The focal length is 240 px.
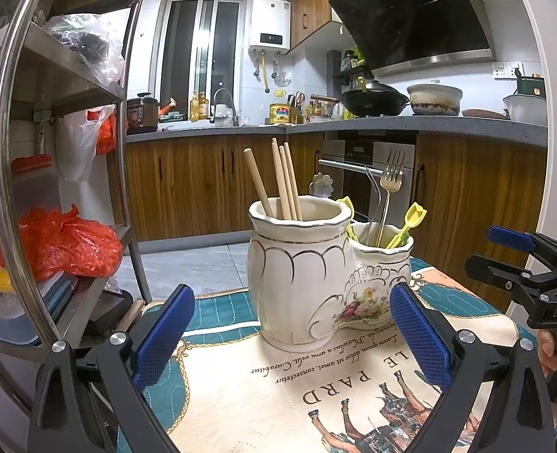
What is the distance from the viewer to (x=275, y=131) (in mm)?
1486

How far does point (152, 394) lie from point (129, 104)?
5.483ft

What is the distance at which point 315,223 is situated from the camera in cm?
16.8

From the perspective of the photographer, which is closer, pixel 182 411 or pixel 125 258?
pixel 182 411

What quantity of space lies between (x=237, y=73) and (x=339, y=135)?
1418mm

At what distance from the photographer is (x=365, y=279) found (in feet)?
0.677

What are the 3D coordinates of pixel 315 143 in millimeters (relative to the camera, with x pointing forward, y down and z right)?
(1214, -434, 193)

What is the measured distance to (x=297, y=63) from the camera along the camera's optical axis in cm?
177.4

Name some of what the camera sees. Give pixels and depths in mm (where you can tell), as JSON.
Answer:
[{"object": "steel shelf rack", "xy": [43, 133]}, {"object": "white ceramic double utensil holder", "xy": [313, 277], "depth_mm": 175}, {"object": "printed cloth", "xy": [277, 396], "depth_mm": 163}]

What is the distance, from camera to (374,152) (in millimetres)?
797

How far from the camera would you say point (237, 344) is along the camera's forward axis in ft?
0.719

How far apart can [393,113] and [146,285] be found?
133.4 centimetres

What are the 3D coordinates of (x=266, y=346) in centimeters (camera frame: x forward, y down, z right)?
(21.7, 11.7, -1.3)

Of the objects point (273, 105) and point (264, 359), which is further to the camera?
point (273, 105)

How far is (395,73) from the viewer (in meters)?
1.190

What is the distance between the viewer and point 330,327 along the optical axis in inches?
8.01

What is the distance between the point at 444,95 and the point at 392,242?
0.819m

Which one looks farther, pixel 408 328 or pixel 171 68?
pixel 171 68
